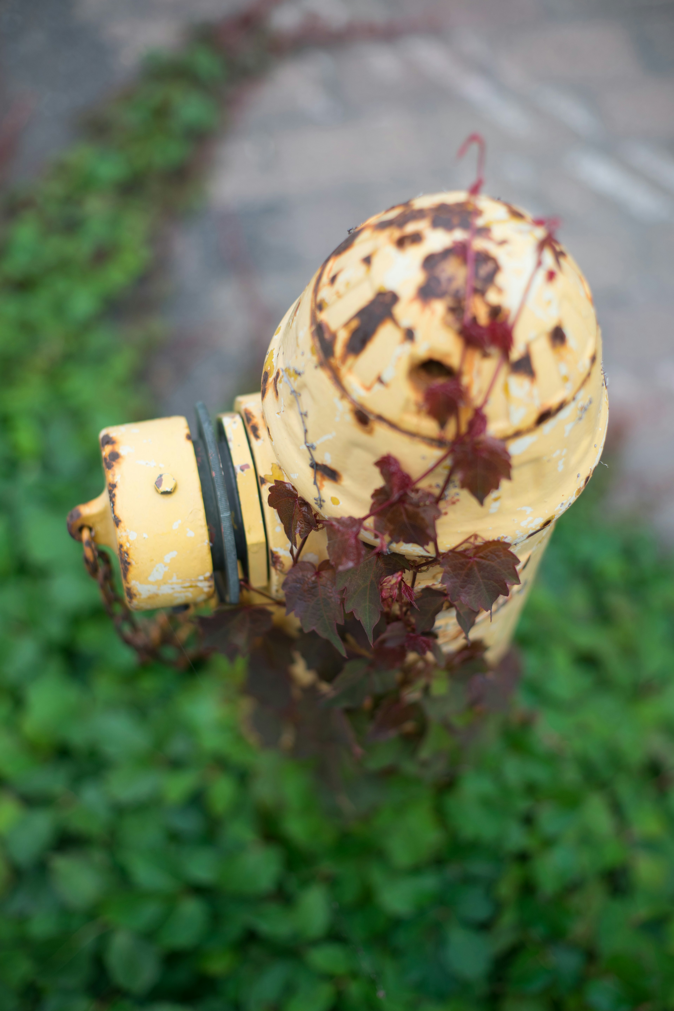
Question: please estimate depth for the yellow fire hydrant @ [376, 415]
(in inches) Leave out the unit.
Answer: 17.7

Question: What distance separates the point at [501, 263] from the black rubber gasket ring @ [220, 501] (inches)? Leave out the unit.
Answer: 8.7

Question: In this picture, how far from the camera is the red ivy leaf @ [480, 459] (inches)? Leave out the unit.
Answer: 17.3

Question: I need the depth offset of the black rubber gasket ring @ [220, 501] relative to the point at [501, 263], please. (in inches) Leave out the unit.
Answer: 4.4

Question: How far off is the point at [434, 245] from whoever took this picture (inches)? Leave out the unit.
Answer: 17.4

